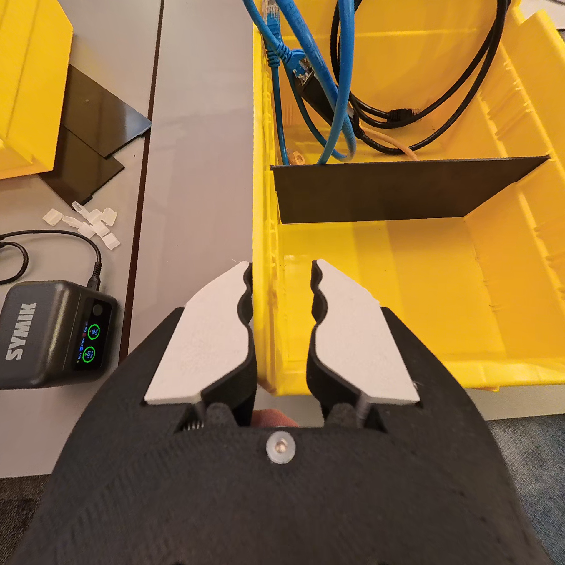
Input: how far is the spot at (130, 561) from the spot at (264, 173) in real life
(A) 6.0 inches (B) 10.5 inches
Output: (A) 6.0 inches
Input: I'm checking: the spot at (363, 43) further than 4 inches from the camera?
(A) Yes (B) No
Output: (A) Yes
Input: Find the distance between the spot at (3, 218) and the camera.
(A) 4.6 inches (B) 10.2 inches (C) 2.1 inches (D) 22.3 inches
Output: (B) 10.2 inches
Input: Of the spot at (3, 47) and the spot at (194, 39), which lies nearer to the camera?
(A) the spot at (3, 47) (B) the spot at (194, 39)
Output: (A) the spot at (3, 47)
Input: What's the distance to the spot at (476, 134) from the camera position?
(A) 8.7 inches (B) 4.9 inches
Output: (A) 8.7 inches
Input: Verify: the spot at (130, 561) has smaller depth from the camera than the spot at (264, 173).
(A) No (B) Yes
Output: (B) Yes
